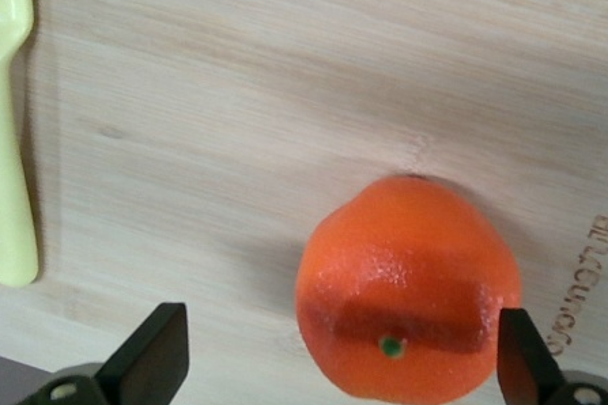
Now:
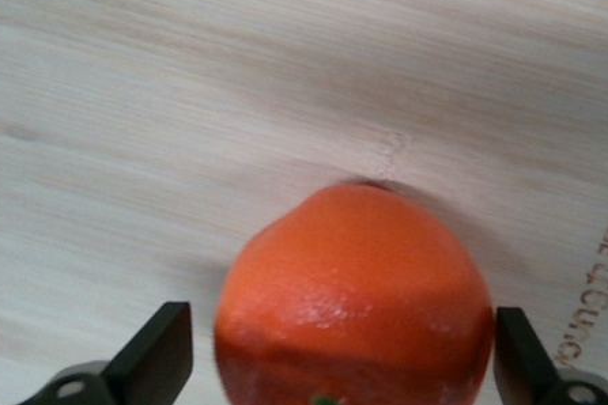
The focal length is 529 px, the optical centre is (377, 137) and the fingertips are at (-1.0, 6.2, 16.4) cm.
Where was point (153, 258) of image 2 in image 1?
[215, 239]
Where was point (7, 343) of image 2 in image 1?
[87, 311]
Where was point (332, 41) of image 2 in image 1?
[373, 61]
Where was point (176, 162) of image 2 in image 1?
[239, 158]
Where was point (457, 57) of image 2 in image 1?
[473, 75]
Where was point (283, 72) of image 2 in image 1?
[332, 85]
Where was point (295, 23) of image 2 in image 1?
[343, 46]
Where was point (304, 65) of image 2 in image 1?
[349, 80]
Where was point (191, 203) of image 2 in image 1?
[250, 192]
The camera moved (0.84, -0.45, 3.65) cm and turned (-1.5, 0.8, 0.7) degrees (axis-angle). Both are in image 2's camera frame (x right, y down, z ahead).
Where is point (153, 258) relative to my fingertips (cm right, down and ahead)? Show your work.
In image 1: (215, 239)
Lens distortion: small
Corrected for the turn = (215, 239) rotated by (1.5, -0.8, -0.7) degrees = (209, 227)
Shift in x = 209 - 153 = 56 px
Pixels from centre = 209 - 377 = -168 px
Depth = (focal length * move right - pixels from centre * move ahead) / shift = (529 * 0.84 - (-168) * 3.65) / 56 = (444.36 - (-613.2)) / 56 = 1057.56 / 56 = 18.9 cm
Right of the camera = (x - centre x) * depth / focal length = (153 - 377) * 18.9 / 529 = -8.0 cm
Down from the camera = (y - centre y) * depth / focal length = (258 - 137) * 18.9 / 529 = 4.3 cm
From the fingertips = (right, down, depth) - fingertips = (-8.0, 4.3, 18.9) - (-1.0, 6.2, 16.4) = (-7.0, -1.9, 2.5) cm
Between the fingers? no
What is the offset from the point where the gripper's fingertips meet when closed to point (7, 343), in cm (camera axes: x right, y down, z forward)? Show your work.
In image 1: (87, 311)
Lens distortion: small
Corrected for the turn = (87, 311) rotated by (1.5, -0.8, -0.7) degrees = (82, 301)
Shift in x = 82 - 7 = 75 px
Pixels from centre = 82 - 377 = -295 px
Depth = (focal length * move right - pixels from centre * move ahead) / shift = (529 * 0.84 - (-295) * 3.65) / 75 = (444.36 - (-1076.75)) / 75 = 1521.11 / 75 = 20.3 cm
Right of the camera ~ -14.4 cm
Down from the camera ~ 8.0 cm
From the fingertips = (right, down, depth) - fingertips = (-14.4, 8.0, 20.3) - (-1.0, 6.2, 16.4) = (-13.4, 1.8, 3.9) cm
Between the fingers? no
